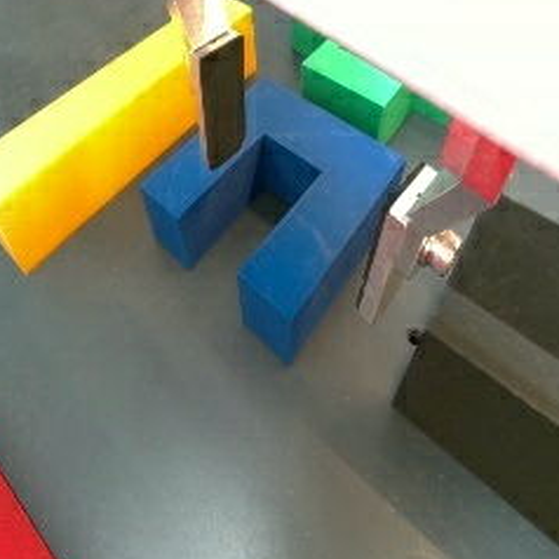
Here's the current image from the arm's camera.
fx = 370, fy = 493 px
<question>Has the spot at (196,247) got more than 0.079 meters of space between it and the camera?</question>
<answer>yes</answer>
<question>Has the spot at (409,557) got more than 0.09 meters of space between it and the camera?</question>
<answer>yes</answer>
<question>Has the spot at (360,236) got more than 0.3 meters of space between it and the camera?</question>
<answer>no</answer>
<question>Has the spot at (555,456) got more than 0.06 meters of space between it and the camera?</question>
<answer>yes</answer>
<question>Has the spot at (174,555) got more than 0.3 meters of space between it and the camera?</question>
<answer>no</answer>
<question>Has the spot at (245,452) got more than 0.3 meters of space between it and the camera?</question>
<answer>no</answer>
